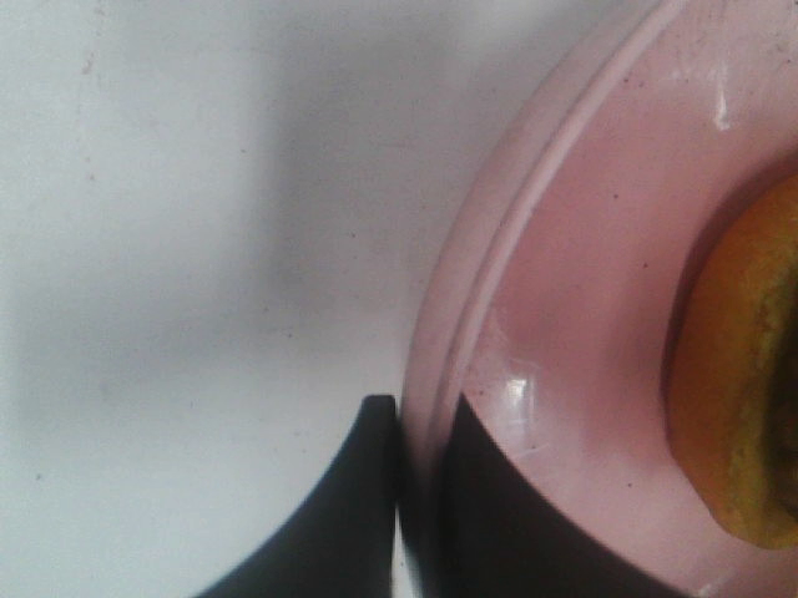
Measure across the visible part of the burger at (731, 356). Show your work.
True size: about 6.9 cm
Opposite edges: (731, 223), (731, 533)
Apparent size = 533 - 223 = 310 px
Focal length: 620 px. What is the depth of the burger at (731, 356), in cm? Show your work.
Distance = focal length * true size / apparent size = 620 * 6.9 / 310 = 13.8 cm
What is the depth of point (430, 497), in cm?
8.3
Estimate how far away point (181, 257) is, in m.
0.145
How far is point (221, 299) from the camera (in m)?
0.152
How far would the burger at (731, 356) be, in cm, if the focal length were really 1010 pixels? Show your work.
Distance = focal length * true size / apparent size = 1010 * 6.9 / 310 = 22.5 cm
